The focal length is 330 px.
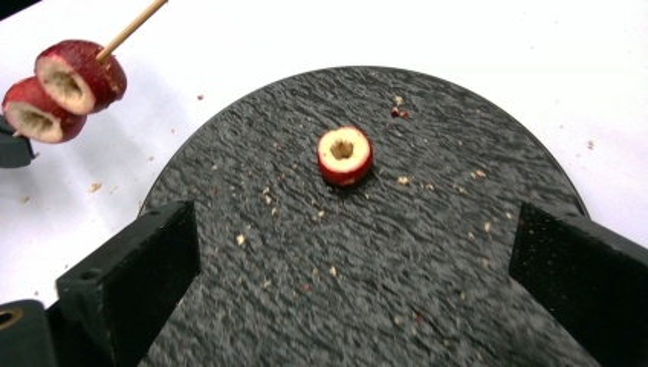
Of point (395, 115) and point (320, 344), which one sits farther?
point (395, 115)

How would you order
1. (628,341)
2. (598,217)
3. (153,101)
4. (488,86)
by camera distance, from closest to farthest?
(628,341)
(598,217)
(488,86)
(153,101)

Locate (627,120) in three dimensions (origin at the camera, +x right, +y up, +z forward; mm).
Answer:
(167, 35, 180)

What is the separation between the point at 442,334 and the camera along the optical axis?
5.30 inches

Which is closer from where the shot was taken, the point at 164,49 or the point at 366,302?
the point at 366,302

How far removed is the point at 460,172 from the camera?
165mm

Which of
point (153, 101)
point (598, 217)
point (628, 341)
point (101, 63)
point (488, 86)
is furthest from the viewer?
point (153, 101)

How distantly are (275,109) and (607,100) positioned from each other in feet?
0.625

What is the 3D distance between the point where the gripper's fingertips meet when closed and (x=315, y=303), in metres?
0.061

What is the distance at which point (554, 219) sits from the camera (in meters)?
0.077

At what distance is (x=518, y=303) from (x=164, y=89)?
26.0 cm

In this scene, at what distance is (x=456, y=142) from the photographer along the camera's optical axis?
0.172m

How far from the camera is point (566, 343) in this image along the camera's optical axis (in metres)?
0.120

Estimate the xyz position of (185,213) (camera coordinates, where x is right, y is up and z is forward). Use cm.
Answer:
(-3.5, -0.7, 8.5)

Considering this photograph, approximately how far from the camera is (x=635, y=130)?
176 millimetres

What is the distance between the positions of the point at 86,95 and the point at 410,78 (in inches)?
6.27

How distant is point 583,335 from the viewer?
72 millimetres

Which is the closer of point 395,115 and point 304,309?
point 304,309

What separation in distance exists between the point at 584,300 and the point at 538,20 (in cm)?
22.6

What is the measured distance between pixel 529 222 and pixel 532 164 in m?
0.085

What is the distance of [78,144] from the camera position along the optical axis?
23.5 cm

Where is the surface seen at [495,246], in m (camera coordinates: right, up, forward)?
(0.077, -0.028, 0.146)

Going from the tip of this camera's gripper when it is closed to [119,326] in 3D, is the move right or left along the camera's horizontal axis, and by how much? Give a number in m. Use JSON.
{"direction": "left", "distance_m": 0.046}

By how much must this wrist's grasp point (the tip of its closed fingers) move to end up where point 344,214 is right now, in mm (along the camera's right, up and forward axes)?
(2, -7, 56)

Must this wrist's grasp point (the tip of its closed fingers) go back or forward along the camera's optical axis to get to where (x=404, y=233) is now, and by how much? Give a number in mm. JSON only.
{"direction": "forward", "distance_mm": 46}

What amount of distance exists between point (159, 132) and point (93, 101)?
0.304 feet

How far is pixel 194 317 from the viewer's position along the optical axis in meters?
0.150
